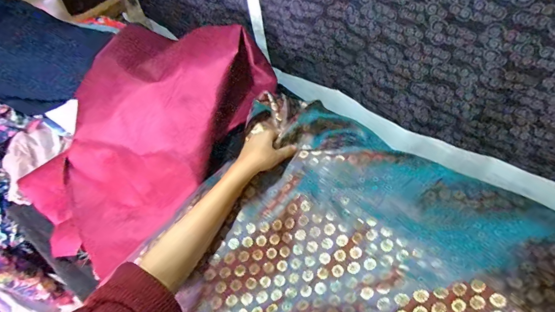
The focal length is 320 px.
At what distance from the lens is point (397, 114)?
68.8 centimetres

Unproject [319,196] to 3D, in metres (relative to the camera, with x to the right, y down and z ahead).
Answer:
(0.068, 0.065, 0.511)

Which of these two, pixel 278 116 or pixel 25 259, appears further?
pixel 25 259

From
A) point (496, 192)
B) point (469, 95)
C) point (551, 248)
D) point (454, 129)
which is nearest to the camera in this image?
point (551, 248)

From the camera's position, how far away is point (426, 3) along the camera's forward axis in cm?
51.7

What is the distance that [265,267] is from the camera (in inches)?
18.71

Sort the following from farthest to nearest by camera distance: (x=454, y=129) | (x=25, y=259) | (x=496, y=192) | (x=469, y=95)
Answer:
(x=25, y=259)
(x=454, y=129)
(x=469, y=95)
(x=496, y=192)

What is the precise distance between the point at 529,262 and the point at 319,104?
427 mm

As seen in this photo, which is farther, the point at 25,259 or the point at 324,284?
the point at 25,259

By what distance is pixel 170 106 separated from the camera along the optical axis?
53.7cm

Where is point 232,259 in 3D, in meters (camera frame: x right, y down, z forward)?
(-0.067, 0.151, 0.466)

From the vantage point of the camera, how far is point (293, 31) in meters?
0.75

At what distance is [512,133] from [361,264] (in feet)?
1.24

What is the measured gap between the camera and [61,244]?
1.757ft

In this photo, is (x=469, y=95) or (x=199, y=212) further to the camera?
(x=469, y=95)

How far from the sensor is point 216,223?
46.6 cm

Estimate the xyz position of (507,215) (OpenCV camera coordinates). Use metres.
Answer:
(0.344, 0.089, 0.476)

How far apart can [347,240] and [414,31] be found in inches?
14.98

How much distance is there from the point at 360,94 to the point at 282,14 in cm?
25.5

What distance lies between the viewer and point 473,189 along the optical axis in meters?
0.52

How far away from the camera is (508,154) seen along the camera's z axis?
1.992 feet

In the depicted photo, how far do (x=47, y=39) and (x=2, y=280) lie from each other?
1.922ft

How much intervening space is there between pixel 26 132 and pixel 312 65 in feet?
2.05
